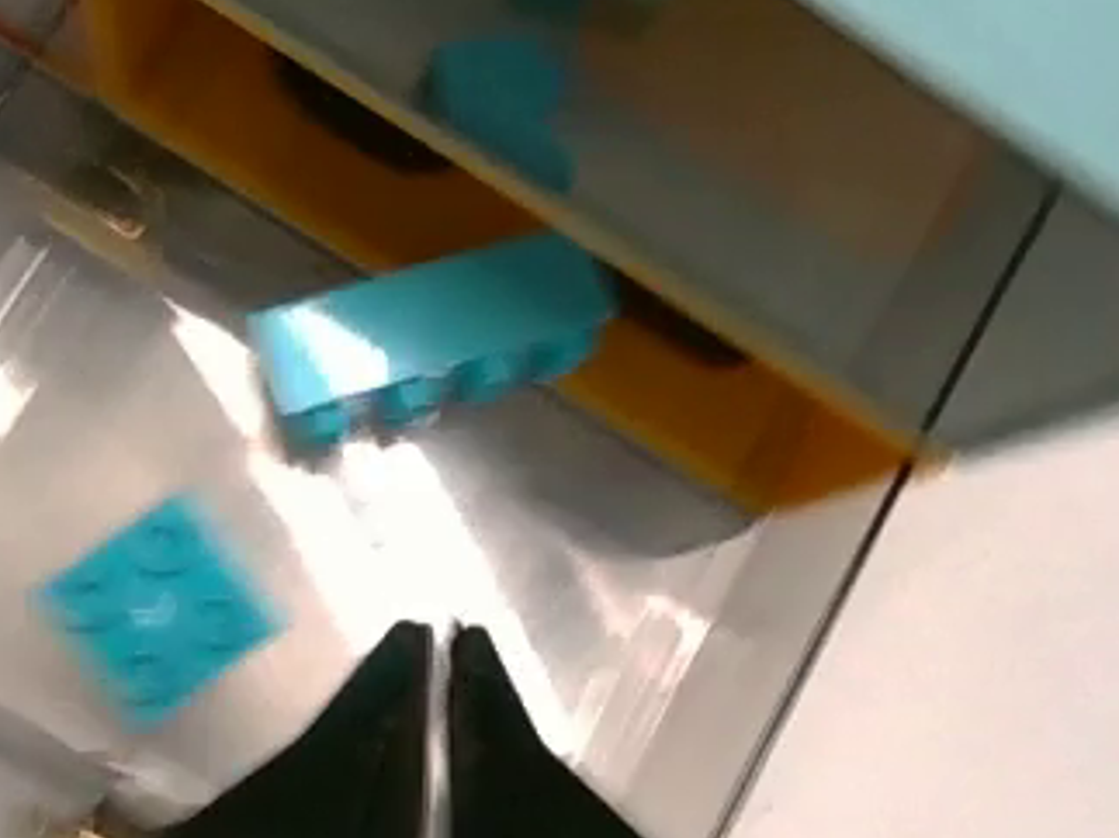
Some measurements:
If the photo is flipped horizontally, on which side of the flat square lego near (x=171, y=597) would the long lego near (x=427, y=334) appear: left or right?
left

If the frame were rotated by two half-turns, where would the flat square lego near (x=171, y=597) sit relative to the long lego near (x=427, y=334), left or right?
left

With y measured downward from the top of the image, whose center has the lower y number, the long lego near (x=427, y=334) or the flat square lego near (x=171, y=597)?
the long lego

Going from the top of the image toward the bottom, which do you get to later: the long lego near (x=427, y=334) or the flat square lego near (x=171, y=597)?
the flat square lego

